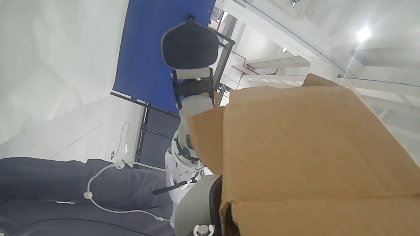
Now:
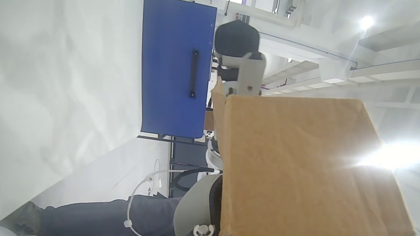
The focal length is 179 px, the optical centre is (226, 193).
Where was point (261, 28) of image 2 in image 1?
[263, 8]
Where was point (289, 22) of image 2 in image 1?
[293, 11]
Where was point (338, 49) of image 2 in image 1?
[331, 53]
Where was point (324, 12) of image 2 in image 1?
[328, 12]
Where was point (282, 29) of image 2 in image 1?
[284, 16]
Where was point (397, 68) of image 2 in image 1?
[378, 87]
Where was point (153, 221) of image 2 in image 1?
[113, 192]
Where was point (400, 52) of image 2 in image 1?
[385, 72]
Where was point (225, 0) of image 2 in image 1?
out of view
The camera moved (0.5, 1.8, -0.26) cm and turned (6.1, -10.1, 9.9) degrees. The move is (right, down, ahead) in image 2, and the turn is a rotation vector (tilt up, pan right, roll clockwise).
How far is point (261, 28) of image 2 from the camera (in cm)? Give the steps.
In image 1: (263, 8)
Lens distortion: too large to triangulate
Depth by eye ~ 469.8 cm
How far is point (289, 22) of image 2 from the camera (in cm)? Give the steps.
In image 1: (293, 11)
Lens distortion: too large to triangulate
Depth by eye ~ 458.0 cm
